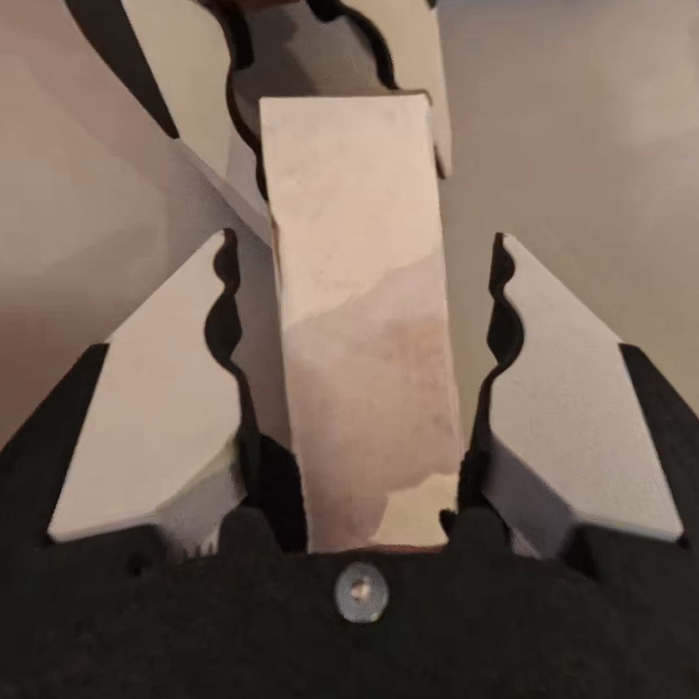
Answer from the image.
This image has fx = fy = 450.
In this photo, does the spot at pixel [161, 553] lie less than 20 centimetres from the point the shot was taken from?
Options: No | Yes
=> Yes
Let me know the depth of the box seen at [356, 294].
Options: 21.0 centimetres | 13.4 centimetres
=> 13.4 centimetres
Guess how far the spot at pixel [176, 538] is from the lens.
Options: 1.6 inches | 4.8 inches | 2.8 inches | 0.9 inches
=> 2.8 inches
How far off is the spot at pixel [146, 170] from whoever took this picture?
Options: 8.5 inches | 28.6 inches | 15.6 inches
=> 8.5 inches
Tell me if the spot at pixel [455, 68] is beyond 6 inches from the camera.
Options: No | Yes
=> Yes
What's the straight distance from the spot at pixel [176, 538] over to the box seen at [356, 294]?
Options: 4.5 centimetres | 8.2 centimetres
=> 8.2 centimetres
